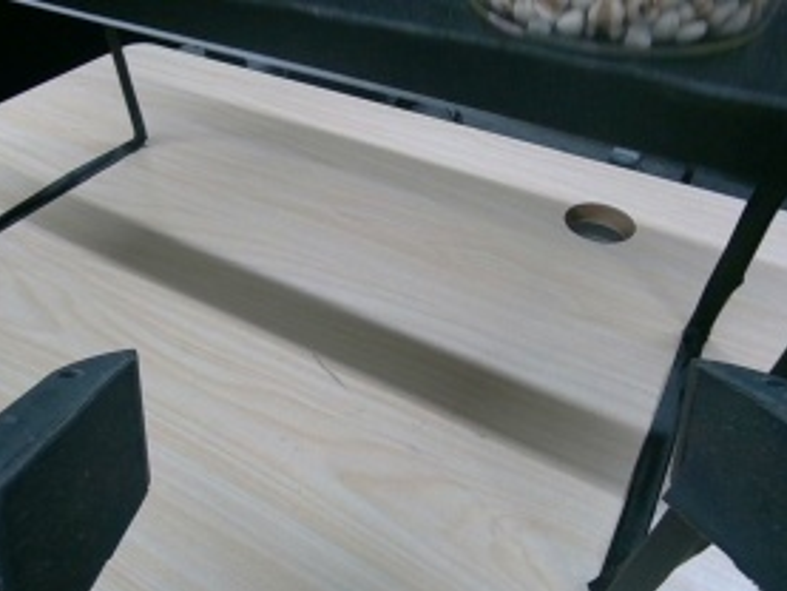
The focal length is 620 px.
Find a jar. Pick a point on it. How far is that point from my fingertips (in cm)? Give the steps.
Where the fingertips would meet: pixel (402, 376), depth: about 11.2 cm
Jar: pixel (711, 29), depth: about 11.5 cm
Forward = object depth - fingertip depth = 11.5 - 11.2 = 0.3 cm
Right of the fingertips: about 5.8 cm
Down from the fingertips: about -6.5 cm
Straight-line distance = sqrt(forward^2 + right^2 + down^2) = sqrt(0.3^2 + 5.8^2 + (-6.5)^2) = 8.7 cm
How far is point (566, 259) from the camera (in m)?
0.418
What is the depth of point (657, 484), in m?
0.296
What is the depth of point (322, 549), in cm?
27.7
